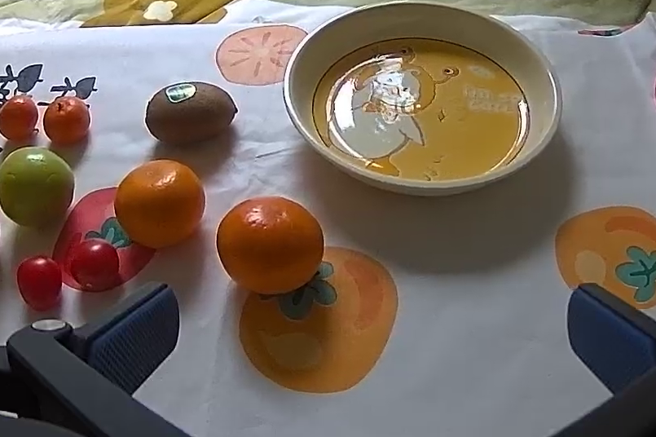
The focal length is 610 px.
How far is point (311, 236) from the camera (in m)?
0.34
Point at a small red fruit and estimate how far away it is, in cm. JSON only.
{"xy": [92, 260], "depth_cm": 34.4}
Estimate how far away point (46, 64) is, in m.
0.50
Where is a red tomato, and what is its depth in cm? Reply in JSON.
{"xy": [37, 275], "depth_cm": 33.2}
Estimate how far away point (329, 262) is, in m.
0.37
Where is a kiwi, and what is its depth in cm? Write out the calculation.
Position in the image: (187, 112)
Endpoints: (191, 82), (191, 143)
Apparent size = 143 - 82 = 61 px
Real size ~ 4.4 cm
Distance = focal length * real size / apparent size = 610 * 4.4 / 61 = 44.0 cm
